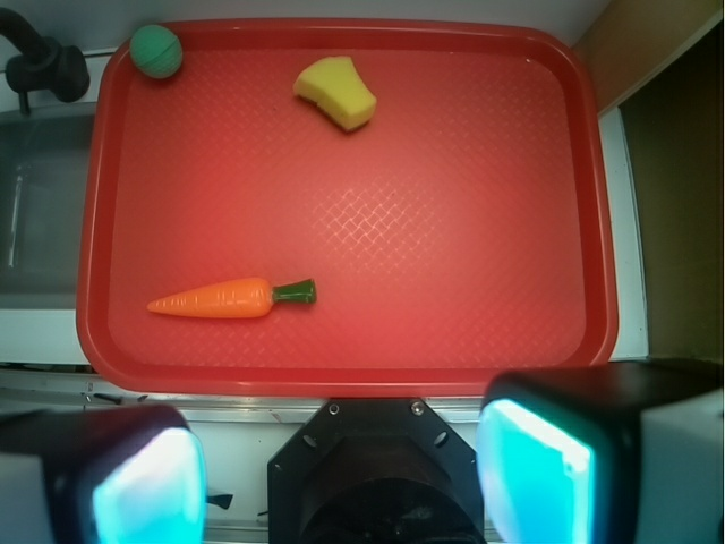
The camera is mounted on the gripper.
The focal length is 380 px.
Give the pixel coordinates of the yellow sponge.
(335, 93)

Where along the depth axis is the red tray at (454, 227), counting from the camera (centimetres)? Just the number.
28.5

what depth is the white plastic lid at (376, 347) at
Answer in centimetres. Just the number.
Not visible.

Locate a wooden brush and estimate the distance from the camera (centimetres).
No wooden brush in view.

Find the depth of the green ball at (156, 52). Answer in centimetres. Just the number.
27.2

